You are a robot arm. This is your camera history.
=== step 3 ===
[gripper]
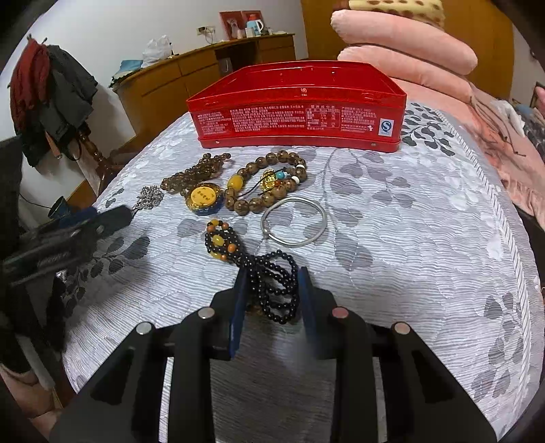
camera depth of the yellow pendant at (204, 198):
17.1 cm
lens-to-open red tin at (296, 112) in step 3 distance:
18.6 cm
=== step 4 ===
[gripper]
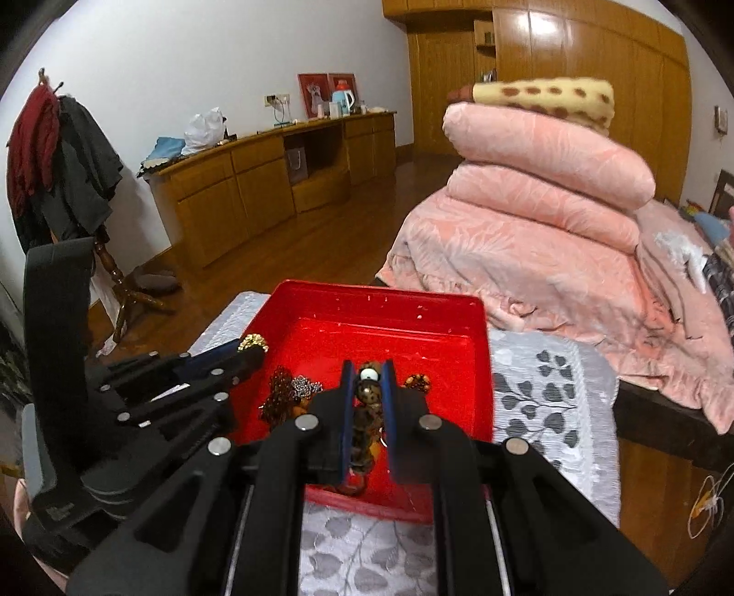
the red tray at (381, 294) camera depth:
32.5 cm
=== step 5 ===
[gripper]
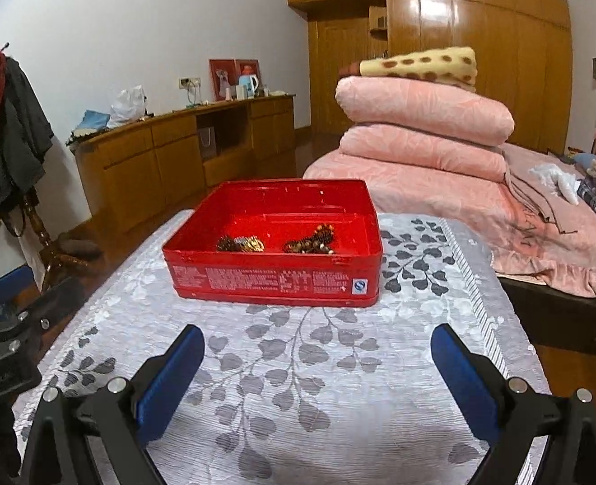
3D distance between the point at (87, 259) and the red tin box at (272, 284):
159.2 cm
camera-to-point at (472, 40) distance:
197.6 cm
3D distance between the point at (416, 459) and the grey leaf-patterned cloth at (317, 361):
12.6 cm
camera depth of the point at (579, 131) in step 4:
47.9 cm
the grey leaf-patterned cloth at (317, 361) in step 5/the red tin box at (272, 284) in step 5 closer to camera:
the grey leaf-patterned cloth
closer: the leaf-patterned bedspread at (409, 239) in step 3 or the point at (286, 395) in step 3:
the point at (286, 395) in step 3
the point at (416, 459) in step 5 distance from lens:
14.1 cm
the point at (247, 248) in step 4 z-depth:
160.3 cm
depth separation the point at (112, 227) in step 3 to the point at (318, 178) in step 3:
5.3 cm
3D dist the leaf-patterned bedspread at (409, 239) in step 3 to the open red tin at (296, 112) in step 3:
15.3 cm
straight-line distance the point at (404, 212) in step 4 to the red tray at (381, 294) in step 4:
163.2 cm
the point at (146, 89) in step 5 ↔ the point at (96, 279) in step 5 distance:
142.8 cm
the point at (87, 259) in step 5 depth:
129.7 cm
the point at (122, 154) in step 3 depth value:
122.6 cm
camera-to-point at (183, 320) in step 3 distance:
7.0 cm
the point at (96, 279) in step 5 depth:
119.6 cm
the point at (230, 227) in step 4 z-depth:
143.1 cm
